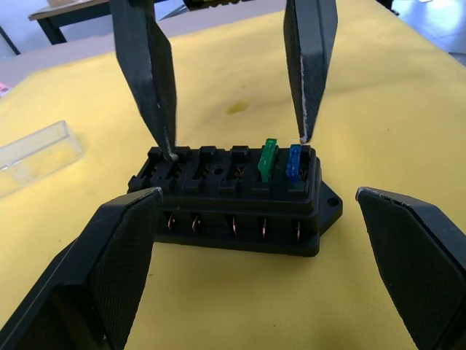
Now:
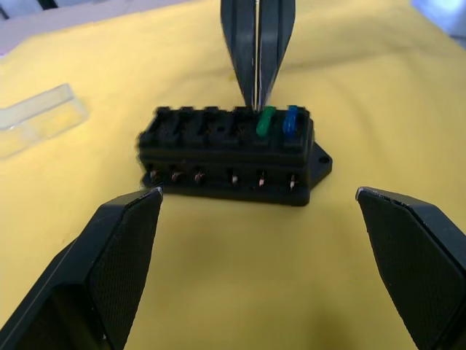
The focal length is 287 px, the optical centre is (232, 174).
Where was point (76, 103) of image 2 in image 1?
[72, 140]
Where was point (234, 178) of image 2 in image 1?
[234, 226]
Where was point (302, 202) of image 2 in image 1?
[311, 252]
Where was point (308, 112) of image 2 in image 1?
[313, 150]
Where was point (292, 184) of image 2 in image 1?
[298, 232]
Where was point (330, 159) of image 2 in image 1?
[340, 201]
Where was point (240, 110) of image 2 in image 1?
[239, 150]
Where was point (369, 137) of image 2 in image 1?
[381, 174]
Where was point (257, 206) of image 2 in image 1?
[261, 255]
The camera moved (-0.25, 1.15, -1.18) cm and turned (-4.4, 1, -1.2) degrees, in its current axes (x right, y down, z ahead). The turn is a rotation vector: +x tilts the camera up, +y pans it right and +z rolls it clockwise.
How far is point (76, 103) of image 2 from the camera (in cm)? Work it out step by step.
In image 1: (72, 140)
Lens distortion: small
Without the rotation = (72, 140) rotated by (4.4, -1, 1.2) degrees = (64, 113)
Shift in x = 64 − 76 = -12 px
Pixels from centre = 64 − 232 = -168 px
Depth = (focal length × move right − pixels from centre × move ahead) / shift = (287 × (-0.25) − (-168) × (-1.18)) / (-12) = (-71.75 − 198.24) / (-12) = -269.99 / (-12) = 22.5 cm
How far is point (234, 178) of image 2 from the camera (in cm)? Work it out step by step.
In image 1: (234, 226)
Lens distortion: small
Without the rotation = (234, 226) rotated by (4.4, -1, 1.2) degrees = (228, 203)
Shift in y = 203 − 178 = 25 px
Pixels from centre = 203 − 174 = 29 px
Depth = (focal length × move down − pixels from centre × move ahead) / shift = (287 × 1.15 − 29 × (-1.18)) / 25 = (330.05 − (-34.22)) / 25 = 364.27 / 25 = 14.6 cm
